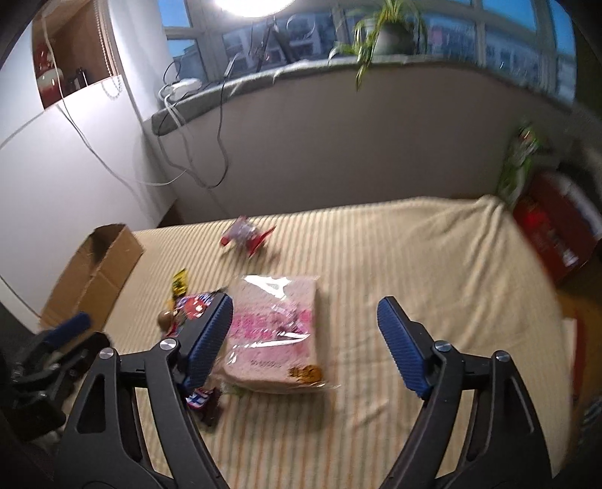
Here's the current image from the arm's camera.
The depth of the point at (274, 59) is 54.6 centimeters.
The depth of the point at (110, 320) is 25.7 centimeters.
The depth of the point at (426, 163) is 59.5 centimeters.
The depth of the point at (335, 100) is 50.6 centimeters.
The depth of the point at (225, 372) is 16.5 centimeters.
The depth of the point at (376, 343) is 19.0 centimeters.
